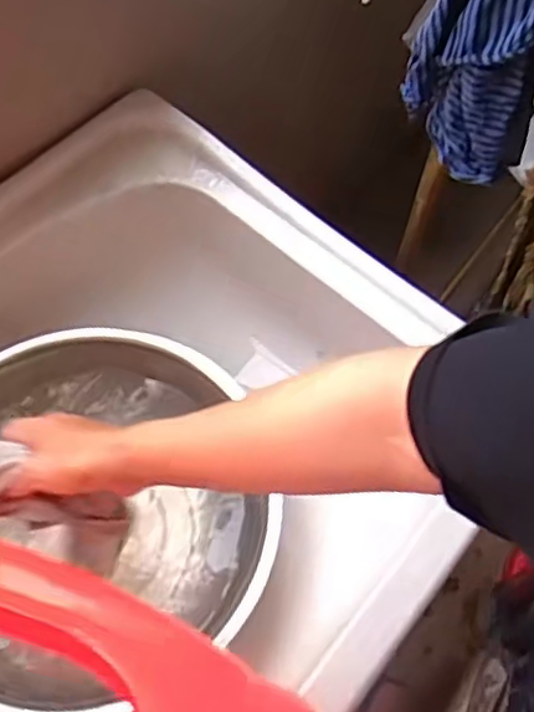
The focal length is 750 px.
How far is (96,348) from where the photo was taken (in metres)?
0.83

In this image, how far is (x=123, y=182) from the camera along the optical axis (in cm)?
84.1

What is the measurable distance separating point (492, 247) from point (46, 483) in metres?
1.15

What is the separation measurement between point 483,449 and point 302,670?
32.9 centimetres

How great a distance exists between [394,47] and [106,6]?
0.43 metres

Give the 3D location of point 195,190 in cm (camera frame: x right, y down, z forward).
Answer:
(-8.0, -19.0, 83.0)

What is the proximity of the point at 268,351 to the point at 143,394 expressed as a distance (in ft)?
0.48

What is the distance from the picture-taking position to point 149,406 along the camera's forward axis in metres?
0.85

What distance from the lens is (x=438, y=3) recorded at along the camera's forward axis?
516mm

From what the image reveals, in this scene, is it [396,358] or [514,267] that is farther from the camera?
[514,267]

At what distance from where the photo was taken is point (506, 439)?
1.243ft

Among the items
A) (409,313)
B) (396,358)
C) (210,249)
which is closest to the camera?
(396,358)

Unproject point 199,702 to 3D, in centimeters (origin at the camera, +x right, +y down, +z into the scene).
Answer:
(-3.1, 15.7, 37.6)

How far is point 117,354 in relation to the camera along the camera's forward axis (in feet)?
2.74

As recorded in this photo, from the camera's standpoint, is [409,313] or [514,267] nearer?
[409,313]

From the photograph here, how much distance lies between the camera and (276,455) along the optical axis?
1.621ft

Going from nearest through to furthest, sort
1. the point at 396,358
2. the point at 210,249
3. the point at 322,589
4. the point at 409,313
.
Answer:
the point at 396,358 < the point at 322,589 < the point at 409,313 < the point at 210,249

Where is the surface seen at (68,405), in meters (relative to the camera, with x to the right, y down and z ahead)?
(-0.215, 0.048, 0.838)

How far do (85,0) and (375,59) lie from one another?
1.429 feet

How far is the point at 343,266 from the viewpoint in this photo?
2.542 ft

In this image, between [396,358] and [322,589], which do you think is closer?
[396,358]

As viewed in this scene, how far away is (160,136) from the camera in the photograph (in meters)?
0.83

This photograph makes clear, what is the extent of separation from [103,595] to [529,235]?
63.2cm
